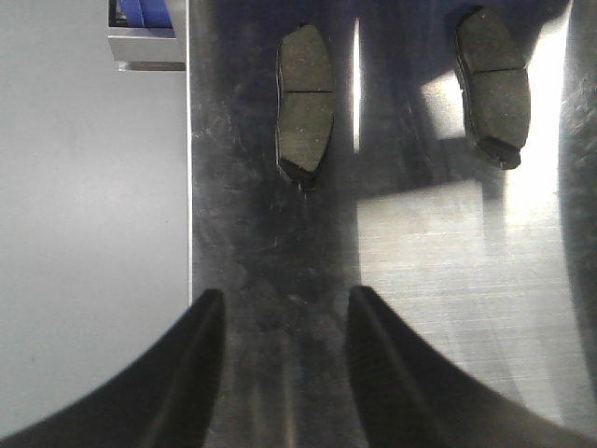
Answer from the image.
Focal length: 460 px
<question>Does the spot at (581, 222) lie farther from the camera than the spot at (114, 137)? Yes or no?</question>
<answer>No</answer>
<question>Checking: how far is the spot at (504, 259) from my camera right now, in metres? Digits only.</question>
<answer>0.267</answer>
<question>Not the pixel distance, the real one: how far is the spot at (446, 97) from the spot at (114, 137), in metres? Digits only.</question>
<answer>0.949</answer>
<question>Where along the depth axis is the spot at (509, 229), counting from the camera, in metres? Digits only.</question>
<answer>0.271</answer>
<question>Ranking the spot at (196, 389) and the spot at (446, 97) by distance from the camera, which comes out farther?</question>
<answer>spot at (446, 97)</answer>
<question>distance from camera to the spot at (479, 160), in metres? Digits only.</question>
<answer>0.283</answer>
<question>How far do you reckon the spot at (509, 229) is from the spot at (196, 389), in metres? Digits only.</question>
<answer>0.239</answer>
